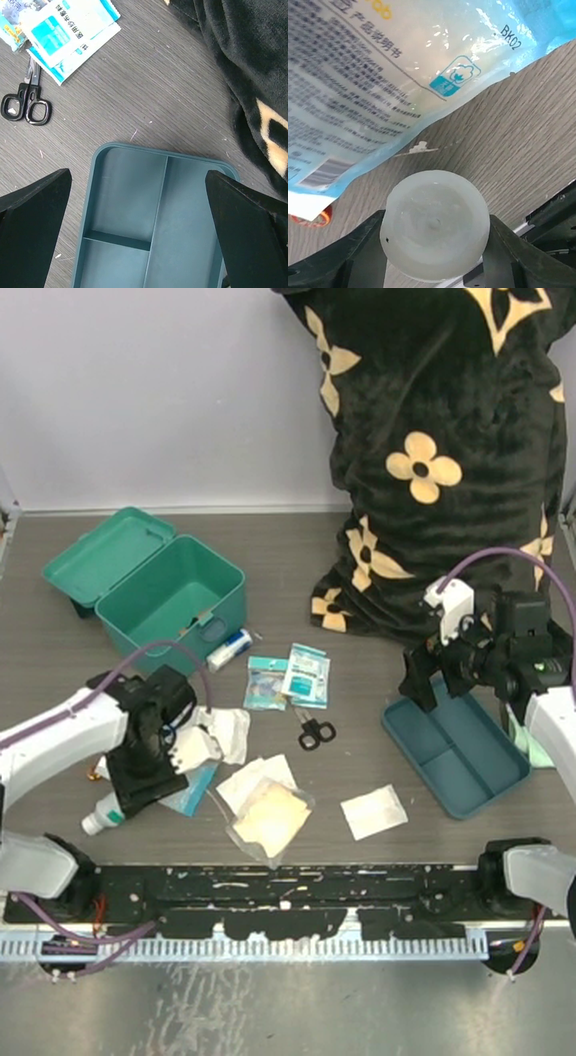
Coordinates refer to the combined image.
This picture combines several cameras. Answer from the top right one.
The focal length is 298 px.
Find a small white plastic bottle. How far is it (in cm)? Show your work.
Position in the image: (435, 220)
Opposite edges: (423, 281), (448, 171)
Span in pixels = sqrt((448 - 423)^2 + (281 - 171)^2) = 113 px
Actual span ≈ 4.8 cm
Distance from the camera = focal length * actual span / span in pixels = 298 * 4.8 / 113 = 12.7 cm
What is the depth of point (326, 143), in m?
0.12
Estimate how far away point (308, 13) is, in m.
0.08
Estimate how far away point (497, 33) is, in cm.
9.3
